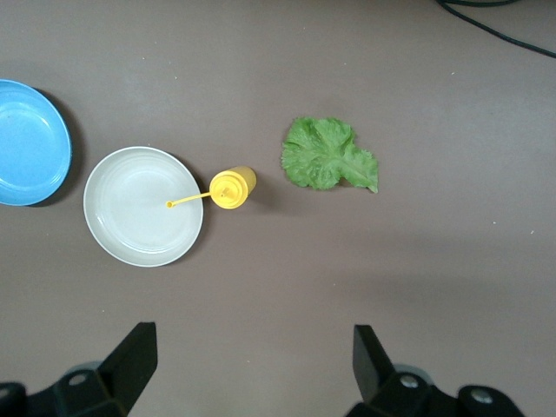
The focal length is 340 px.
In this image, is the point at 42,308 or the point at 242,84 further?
the point at 42,308

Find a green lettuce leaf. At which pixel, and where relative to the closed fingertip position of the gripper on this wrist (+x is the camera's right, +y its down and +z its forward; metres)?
[327, 155], offset (0.086, -0.146, 0.364)

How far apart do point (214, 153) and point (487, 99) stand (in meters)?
0.44

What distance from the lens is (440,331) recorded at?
586 mm

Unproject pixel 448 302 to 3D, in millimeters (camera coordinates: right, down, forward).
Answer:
(291, 160, 576)

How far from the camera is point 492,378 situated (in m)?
0.60

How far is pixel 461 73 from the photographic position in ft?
1.68

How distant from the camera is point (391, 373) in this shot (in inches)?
4.41

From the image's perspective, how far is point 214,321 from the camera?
600mm

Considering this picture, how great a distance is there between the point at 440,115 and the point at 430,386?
1.676 ft

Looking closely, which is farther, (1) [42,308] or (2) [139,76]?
(1) [42,308]

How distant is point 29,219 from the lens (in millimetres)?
578

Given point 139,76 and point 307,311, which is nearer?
point 139,76

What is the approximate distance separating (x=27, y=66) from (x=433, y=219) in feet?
2.31

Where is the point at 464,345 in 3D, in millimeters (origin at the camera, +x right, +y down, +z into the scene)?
(325, 240, 589)

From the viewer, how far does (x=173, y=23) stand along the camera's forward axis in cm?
51.6

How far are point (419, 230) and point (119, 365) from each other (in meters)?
0.53

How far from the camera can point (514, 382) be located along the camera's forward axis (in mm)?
597
